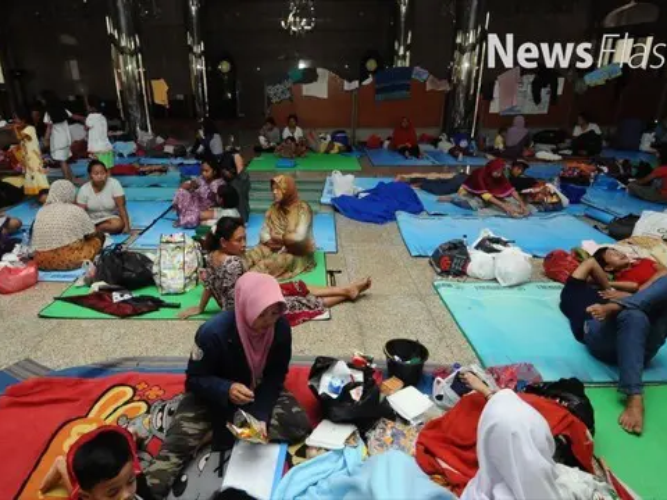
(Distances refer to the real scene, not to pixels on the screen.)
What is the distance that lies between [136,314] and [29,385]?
3.88 feet

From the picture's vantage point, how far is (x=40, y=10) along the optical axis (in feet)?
45.3

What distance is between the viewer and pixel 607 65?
35.8 feet

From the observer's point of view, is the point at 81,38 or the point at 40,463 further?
the point at 81,38

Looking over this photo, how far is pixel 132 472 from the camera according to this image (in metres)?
2.03

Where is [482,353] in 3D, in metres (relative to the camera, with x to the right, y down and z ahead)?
(1.13, 0.79, 3.75)

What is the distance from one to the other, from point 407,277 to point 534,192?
347 centimetres

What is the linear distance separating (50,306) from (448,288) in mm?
3753

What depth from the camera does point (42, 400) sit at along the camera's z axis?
9.71 feet

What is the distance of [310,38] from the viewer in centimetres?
1490

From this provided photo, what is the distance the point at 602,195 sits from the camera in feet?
26.6

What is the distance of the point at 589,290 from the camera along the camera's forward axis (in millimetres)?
3895

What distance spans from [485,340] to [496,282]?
1175 mm

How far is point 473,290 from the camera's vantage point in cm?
474

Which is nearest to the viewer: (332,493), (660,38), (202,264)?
(332,493)

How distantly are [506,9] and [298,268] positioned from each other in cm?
1262

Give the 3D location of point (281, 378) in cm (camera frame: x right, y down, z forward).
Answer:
(-31, 75, 278)

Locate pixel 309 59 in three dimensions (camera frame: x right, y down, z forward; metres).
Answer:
(-0.79, -6.03, 15.11)

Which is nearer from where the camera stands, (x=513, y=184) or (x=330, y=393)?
(x=330, y=393)

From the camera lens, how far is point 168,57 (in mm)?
14510

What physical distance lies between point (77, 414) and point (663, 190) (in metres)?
8.30

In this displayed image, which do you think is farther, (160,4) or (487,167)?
(160,4)

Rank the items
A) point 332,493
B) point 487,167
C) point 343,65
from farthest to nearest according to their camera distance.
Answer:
1. point 343,65
2. point 487,167
3. point 332,493
